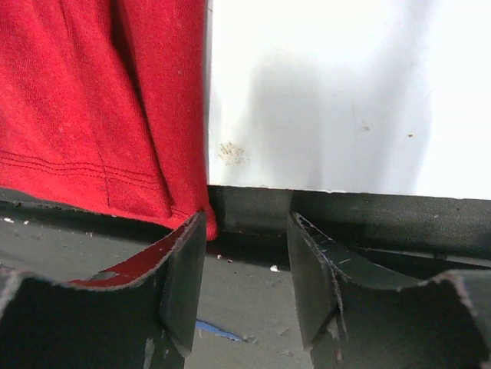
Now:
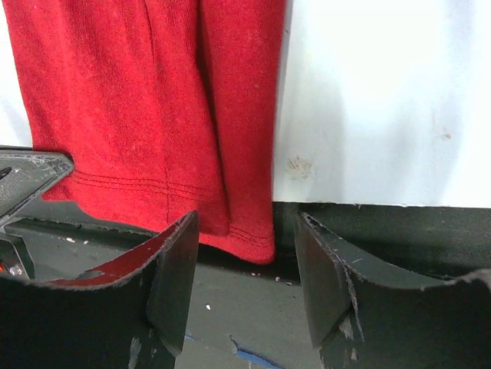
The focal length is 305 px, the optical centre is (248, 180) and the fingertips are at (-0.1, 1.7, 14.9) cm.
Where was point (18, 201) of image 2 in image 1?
out of view
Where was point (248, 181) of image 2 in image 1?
[182, 165]
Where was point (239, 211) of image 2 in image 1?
[177, 194]
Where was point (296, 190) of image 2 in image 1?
[231, 174]
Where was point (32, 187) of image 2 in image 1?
out of view
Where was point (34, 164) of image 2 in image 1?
out of view
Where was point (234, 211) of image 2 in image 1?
[172, 194]
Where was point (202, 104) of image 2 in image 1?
[127, 86]
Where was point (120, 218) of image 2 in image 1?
[62, 199]
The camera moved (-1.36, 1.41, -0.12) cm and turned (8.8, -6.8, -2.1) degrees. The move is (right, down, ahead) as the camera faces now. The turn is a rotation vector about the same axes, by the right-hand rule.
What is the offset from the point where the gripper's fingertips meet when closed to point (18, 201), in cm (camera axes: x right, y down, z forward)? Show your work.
In image 1: out of view, so can't triangulate
Estimated depth: about 19.9 cm
Right of the camera: about -15.2 cm
Down from the camera: about 1.4 cm
From the fingertips = (right, down, depth) - fingertips = (-15.2, 1.4, 19.9) - (-0.1, 1.7, 14.9) = (-15.1, -0.3, 5.0) cm
Between the fingers? no
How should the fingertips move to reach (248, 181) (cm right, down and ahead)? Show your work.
In image 1: (182, 165)
Lens distortion: small
Corrected for the turn = (182, 165) rotated by (-8.8, 6.8, 2.1) degrees = (219, 210)
Disparity in x = 219 - 248 = -29 px
Pixels from centre = 219 - 248 = -29 px
Depth = (focal length * move right - pixels from centre * move ahead) / disparity = (305 * (-1.36) - (-29) * (-0.12)) / (-29) = (-414.8 - 3.48) / (-29) = -418.28 / (-29) = 14.4 cm
Right of the camera = (x - centre x) * depth / focal length = (248 - 248) * 14.4 / 305 = 0.0 cm
Down from the camera = (y - centre y) * depth / focal length = (181 - 180) * 14.4 / 305 = 0.0 cm
From the fingertips = (right, down, depth) - fingertips = (0.0, 0.0, 14.4) - (-0.1, 1.7, 14.9) = (0.1, -1.7, -0.5) cm
Between the fingers? maybe
